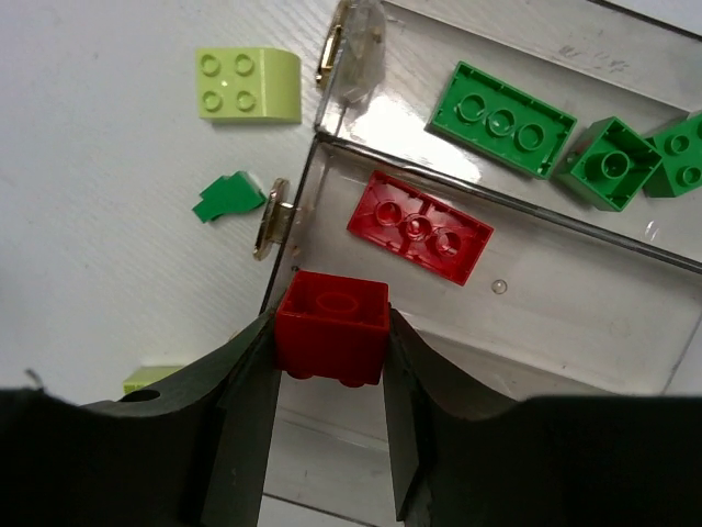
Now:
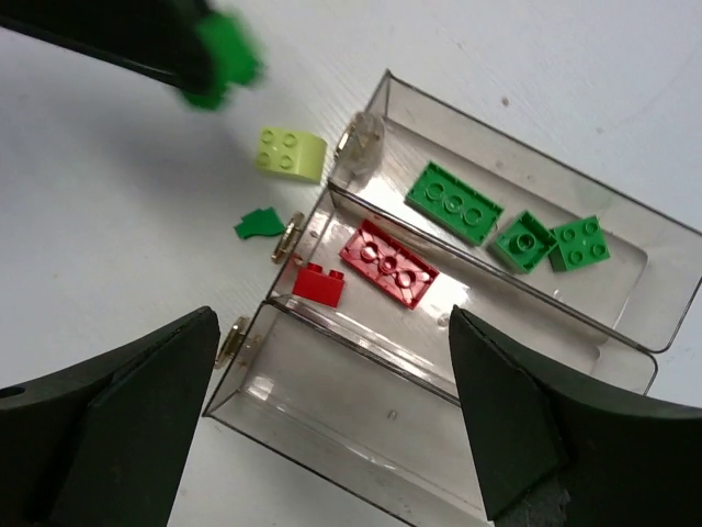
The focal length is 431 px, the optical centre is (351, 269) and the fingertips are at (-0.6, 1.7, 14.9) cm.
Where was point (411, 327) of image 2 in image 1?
[458, 301]
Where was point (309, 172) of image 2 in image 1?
[283, 110]
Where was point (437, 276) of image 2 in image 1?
[490, 234]
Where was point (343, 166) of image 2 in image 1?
[335, 96]
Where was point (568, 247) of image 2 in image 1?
[678, 163]
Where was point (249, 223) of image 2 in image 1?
[212, 200]
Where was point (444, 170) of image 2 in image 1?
[483, 73]
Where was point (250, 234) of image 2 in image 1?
[218, 215]
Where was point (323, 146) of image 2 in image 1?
[295, 64]
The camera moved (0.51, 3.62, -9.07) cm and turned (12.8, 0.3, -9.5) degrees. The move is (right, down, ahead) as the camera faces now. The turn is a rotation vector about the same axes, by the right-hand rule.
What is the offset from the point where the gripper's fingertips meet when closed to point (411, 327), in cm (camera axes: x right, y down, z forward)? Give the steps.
Same point in image 1: (458, 301)
Lens distortion: small
Without the rotation = (458, 301) rotated by (-12.8, -0.3, 9.5) degrees = (445, 419)
Disparity in y = 419 − 327 = 92 px
Pixels from centre = 419 − 269 = 150 px
Depth = (focal length × move down − pixels from centre × move ahead) ÷ disparity = (431 × 3.62 − 150 × (-9.07)) ÷ 92 = (1560.22 − (-1360.5)) ÷ 92 = 2920.72 ÷ 92 = 31.7 cm
Right of the camera = (x − centre x) × depth ÷ focal length = (411 − 351) × 31.7 ÷ 431 = 4.4 cm
Down from the camera = (y − centre y) × depth ÷ focal length = (327 − 269) × 31.7 ÷ 431 = 4.3 cm
Offset = (right, down, depth) − fingertips = (4.4, 4.3, 31.7) − (-0.6, 1.7, 14.9) = (5.0, 2.6, 16.8) cm
Between the fingers? no
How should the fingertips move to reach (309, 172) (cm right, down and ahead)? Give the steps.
Same point in image 1: (283, 110)
Lens distortion: small
Without the rotation = (283, 110) rotated by (-12.8, -0.3, 9.5) degrees = (303, 204)
Disparity in y = 204 − 172 = 32 px
Pixels from centre = 204 − 269 = -65 px
Depth = (focal length × move down − pixels from centre × move ahead) ÷ disparity = (431 × 3.62 − (-65) × (-9.07)) ÷ 32 = (1560.22 − 589.55) ÷ 32 = 970.67 ÷ 32 = 30.3 cm
Right of the camera = (x − centre x) × depth ÷ focal length = (309 − 351) × 30.3 ÷ 431 = -3.0 cm
Down from the camera = (y − centre y) × depth ÷ focal length = (172 − 269) × 30.3 ÷ 431 = -6.8 cm
Offset = (right, down, depth) − fingertips = (-3.0, -6.8, 30.3) − (-0.6, 1.7, 14.9) = (-2.4, -8.5, 15.4) cm
Between the fingers? no
